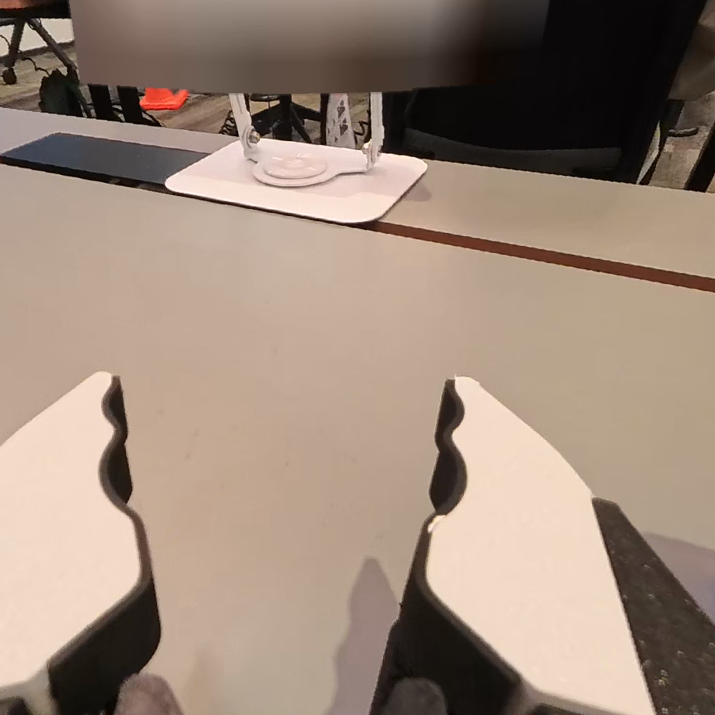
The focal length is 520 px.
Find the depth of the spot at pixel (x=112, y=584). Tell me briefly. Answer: The depth is 6.4 cm.
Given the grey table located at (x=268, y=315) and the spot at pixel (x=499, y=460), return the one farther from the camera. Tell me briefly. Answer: The more distant is the grey table located at (x=268, y=315).
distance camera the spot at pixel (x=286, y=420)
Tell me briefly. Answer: Roughly 26.5 cm from the viewpoint.
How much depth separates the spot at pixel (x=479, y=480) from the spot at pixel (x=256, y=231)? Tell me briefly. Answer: Just about 34.6 cm.
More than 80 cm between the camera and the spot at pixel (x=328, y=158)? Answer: no
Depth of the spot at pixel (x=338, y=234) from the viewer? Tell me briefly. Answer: The camera is 43.8 cm from the spot at pixel (x=338, y=234).
